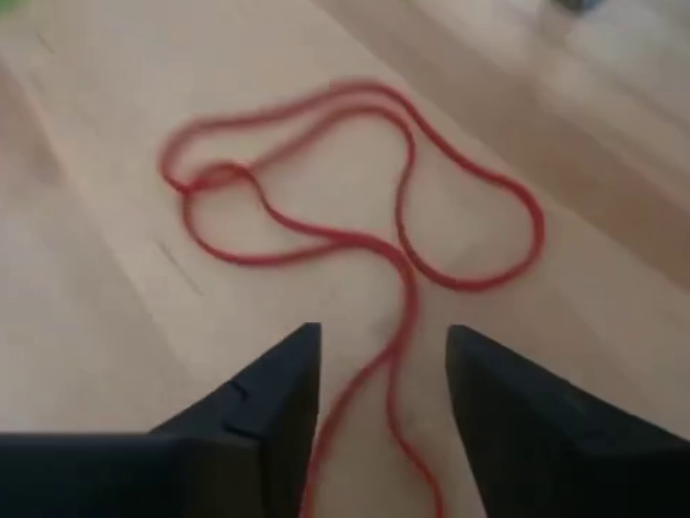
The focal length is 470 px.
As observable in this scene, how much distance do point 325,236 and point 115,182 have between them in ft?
0.243

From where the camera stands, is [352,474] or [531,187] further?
[531,187]

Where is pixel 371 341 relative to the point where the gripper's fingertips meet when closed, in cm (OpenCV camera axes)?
(-0.4, 0.3, 1.7)

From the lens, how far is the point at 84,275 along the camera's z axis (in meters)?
0.142

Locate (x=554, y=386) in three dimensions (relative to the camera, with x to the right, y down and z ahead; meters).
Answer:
(0.034, 0.020, 0.074)

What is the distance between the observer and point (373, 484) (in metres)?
0.113

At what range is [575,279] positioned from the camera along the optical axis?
0.417 feet

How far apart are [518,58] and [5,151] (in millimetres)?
182

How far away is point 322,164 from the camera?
149 mm

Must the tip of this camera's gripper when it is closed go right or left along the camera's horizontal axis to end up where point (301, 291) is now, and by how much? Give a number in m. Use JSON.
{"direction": "left", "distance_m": 0.024}

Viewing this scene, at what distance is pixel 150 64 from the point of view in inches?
6.81

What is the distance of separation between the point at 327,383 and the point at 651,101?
13.5cm

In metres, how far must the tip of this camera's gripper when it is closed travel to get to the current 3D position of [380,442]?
0.028

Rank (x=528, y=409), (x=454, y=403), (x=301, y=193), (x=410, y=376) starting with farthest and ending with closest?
(x=301, y=193), (x=410, y=376), (x=454, y=403), (x=528, y=409)

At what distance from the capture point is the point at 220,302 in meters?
0.135

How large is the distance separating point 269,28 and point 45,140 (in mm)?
90

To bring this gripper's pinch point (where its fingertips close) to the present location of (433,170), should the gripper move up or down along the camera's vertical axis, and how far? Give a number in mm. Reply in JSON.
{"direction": "up", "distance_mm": 47}

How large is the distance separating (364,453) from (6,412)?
100 millimetres

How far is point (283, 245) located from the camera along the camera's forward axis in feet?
0.457

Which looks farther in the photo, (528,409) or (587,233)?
(587,233)

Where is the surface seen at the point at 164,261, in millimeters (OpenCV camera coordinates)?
(-55, 1, 141)

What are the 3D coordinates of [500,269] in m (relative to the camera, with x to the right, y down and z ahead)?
(0.044, 0.003, 0.130)

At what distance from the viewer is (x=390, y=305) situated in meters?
0.129

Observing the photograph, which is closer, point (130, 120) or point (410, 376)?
point (410, 376)

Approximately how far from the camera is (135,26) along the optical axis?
0.181 metres

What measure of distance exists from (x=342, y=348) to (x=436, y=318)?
27 millimetres

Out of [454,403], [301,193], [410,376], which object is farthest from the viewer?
[301,193]
